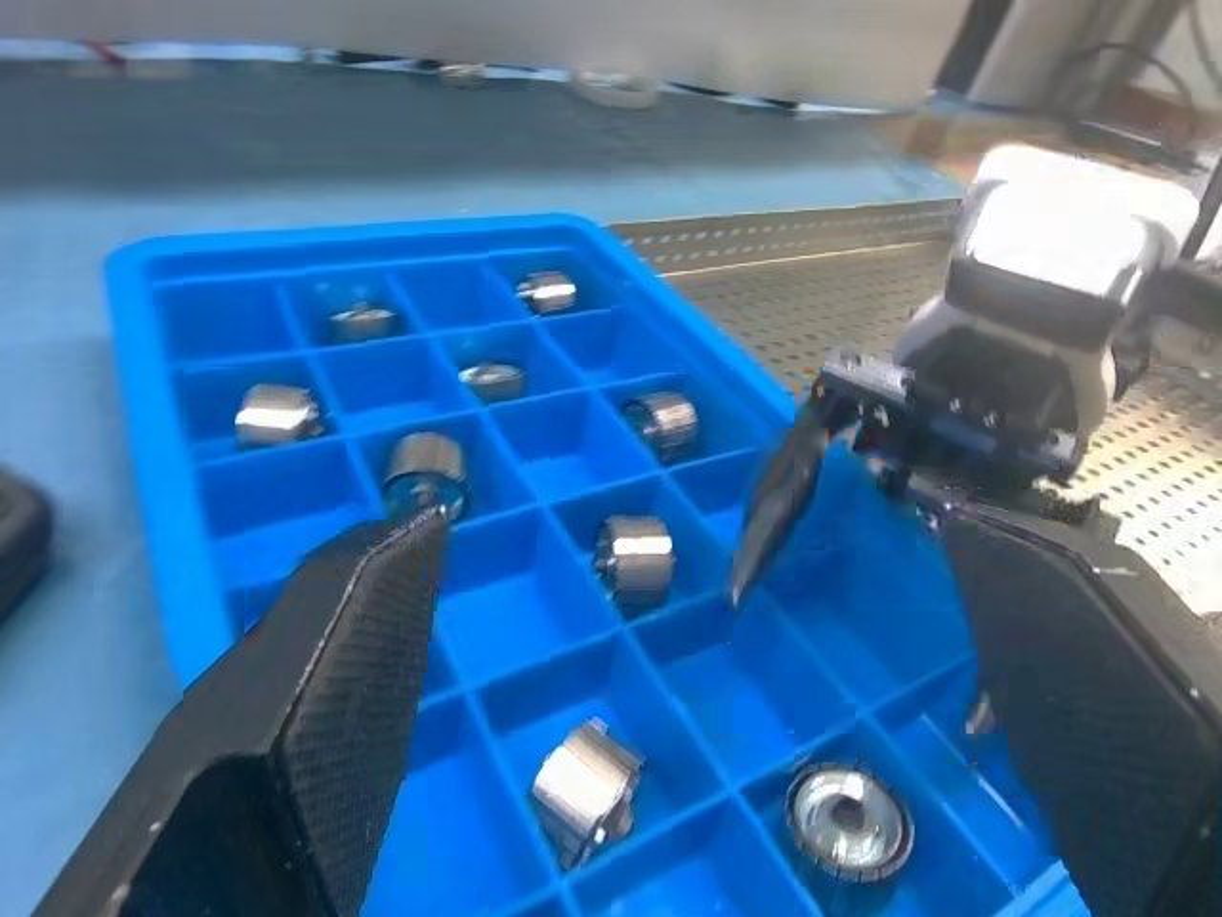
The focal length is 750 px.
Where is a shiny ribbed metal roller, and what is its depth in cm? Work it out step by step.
Pixel: (426, 476)
Edge pixels: (387, 473), (465, 478)
Size in the image = sqrt((465 - 387)^2 + (478 - 473)^2) = 78 px
Physical size: about 2.8 cm
Depth = focal length * physical size / size in the image = 750 * 2.8 / 78 = 26.9 cm
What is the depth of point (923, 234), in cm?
64.6
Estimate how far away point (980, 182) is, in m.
0.194
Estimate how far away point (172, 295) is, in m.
0.307
